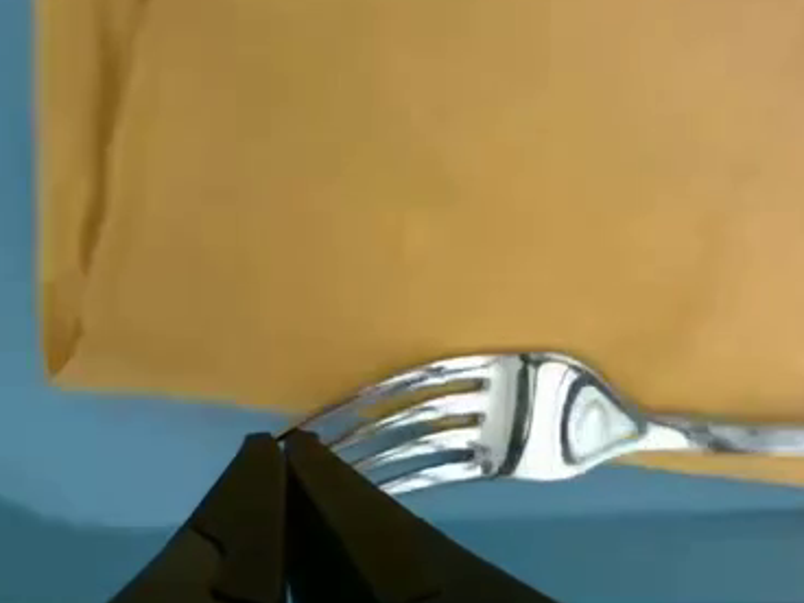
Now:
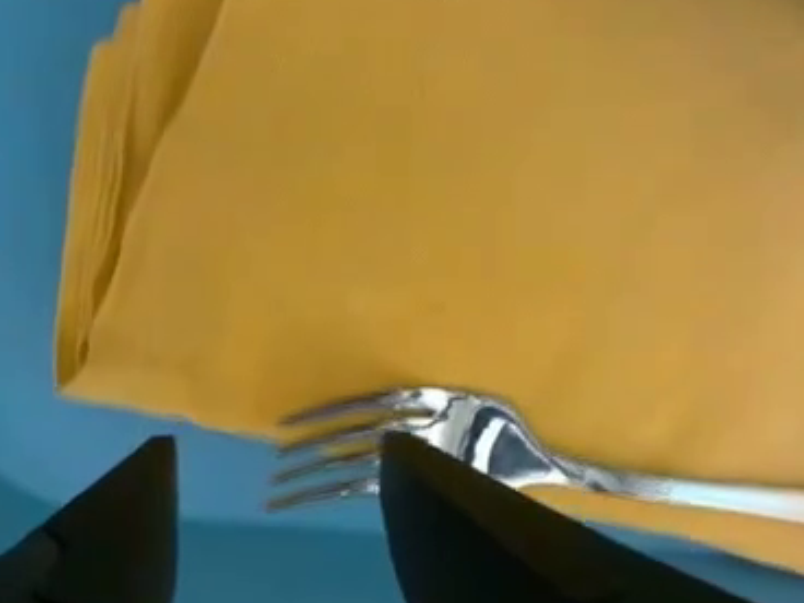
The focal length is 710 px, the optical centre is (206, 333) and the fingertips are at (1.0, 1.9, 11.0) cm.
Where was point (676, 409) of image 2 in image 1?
out of view
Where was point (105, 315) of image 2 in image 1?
[98, 287]
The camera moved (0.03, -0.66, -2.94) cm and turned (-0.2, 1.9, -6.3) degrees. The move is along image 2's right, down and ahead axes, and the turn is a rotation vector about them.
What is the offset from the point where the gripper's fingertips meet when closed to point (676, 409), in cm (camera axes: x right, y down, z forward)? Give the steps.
Same point in image 1: out of view, so can't triangulate
Estimated depth ≈ 14.1 cm
Right of the camera = (x - centre x) · depth / focal length = (676 - 206) · 14.1 / 710 = 9.3 cm
Down from the camera = (y - centre y) · depth / focal length = (409 - 333) · 14.1 / 710 = 1.5 cm
From the fingertips = (right, down, depth) - fingertips = (9.3, 1.5, 14.1) - (1.0, 1.9, 11.0) = (8.3, -0.4, 3.1) cm
Between the fingers? no
